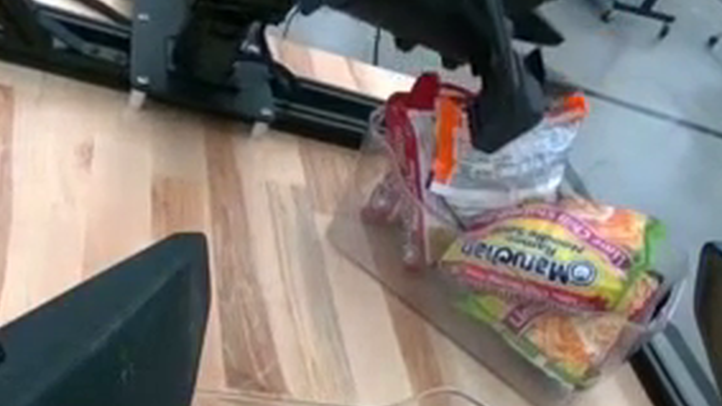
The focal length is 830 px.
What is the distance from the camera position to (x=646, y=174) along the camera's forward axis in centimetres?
337.7

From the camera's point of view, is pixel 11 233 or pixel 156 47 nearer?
pixel 11 233

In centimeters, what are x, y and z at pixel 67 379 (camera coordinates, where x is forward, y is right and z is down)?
(7.0, -2.4, 1.4)

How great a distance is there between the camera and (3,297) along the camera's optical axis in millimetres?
484

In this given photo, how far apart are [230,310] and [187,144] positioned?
0.175 meters

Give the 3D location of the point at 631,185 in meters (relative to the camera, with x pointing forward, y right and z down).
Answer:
(3.232, 1.063, -0.074)

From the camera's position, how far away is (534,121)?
1.713ft

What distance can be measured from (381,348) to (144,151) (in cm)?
23.7

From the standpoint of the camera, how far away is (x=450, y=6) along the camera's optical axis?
497mm

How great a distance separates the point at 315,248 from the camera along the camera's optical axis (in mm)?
643

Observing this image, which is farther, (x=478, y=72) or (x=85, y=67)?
(x=85, y=67)

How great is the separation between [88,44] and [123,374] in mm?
651

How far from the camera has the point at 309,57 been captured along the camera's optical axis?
878 millimetres

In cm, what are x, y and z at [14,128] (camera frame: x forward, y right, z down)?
(59.7, -24.9, -5.4)

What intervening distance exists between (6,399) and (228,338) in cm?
48.1

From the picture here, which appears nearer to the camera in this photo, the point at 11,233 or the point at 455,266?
the point at 11,233

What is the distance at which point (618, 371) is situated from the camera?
0.693 meters

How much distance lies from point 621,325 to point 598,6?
4813 mm

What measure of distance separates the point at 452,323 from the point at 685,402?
0.204 meters

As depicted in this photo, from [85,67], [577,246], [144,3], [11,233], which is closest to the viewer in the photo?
[11,233]

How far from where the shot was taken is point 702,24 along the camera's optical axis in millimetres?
5416

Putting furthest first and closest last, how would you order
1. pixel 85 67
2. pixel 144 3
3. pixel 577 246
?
pixel 144 3 > pixel 85 67 > pixel 577 246

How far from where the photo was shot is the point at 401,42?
53.3 centimetres
